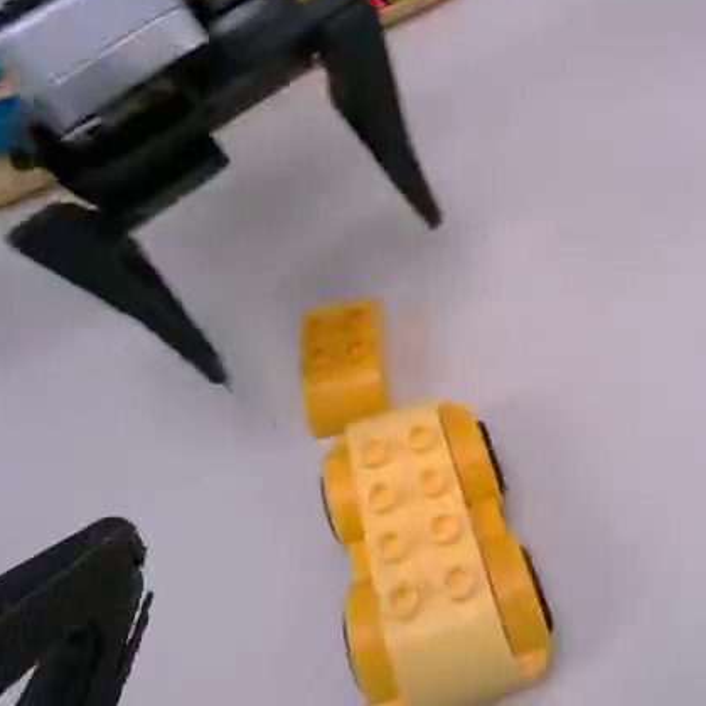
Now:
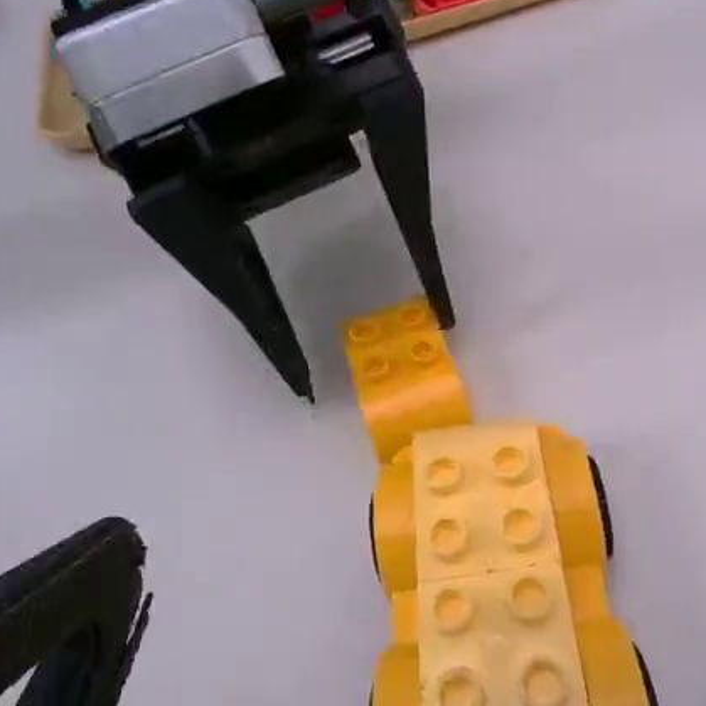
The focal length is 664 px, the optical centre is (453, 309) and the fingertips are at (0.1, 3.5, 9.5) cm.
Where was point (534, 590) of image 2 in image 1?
[446, 521]
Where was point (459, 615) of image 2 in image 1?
[396, 548]
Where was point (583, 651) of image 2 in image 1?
[484, 555]
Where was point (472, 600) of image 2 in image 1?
[404, 536]
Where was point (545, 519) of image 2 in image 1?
[448, 473]
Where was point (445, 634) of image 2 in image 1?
[389, 562]
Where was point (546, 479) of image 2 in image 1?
[447, 444]
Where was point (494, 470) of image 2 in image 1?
[409, 444]
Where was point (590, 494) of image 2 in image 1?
[481, 449]
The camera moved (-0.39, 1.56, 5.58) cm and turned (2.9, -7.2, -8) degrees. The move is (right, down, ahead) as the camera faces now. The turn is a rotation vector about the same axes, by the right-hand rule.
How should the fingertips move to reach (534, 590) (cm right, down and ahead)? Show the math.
In image 1: (446, 521)
Lens distortion: small
Without the rotation = (446, 521) rotated by (-2.9, 7.2, 8) degrees = (498, 562)
Shift in x = 498 - 534 = -36 px
Pixels from centre = 498 - 453 = 45 px
Depth = (focal length * move right - pixels from centre * move ahead) / shift = (664 * (-0.39) - 45 * 5.58) / (-36) = (-258.96 - 251.1) / (-36) = -510.06 / (-36) = 14.2 cm
Right of the camera = (x - centre x) * depth / focal length = (534 - 453) * 14.2 / 664 = 1.7 cm
Down from the camera = (y - centre y) * depth / focal length = (590 - 309) * 14.2 / 664 = 6.0 cm
Offset = (right, down, depth) - fingertips = (1.7, 6.0, 14.2) - (0.1, 3.5, 9.5) = (1.6, 2.5, 4.7) cm
Between the fingers? no
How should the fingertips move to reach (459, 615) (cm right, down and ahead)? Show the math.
In image 1: (396, 548)
Lens distortion: small
Without the rotation = (396, 548) rotated by (-2.9, 7.2, 8) degrees = (444, 580)
Shift in y = 580 - 615 = -35 px
Pixels from centre = 580 - 309 = 271 px
Depth = (focal length * move down - pixels from centre * move ahead) / shift = (664 * 1.56 - 271 * 5.58) / (-35) = (1035.84 - 1512.18) / (-35) = -476.34 / (-35) = 13.6 cm
Right of the camera = (x - centre x) * depth / focal length = (459 - 453) * 13.6 / 664 = 0.1 cm
Down from the camera = (y - centre y) * depth / focal length = (615 - 309) * 13.6 / 664 = 6.3 cm
Offset = (right, down, depth) - fingertips = (0.1, 6.3, 13.6) - (0.1, 3.5, 9.5) = (0.0, 2.8, 4.1) cm
Between the fingers? no
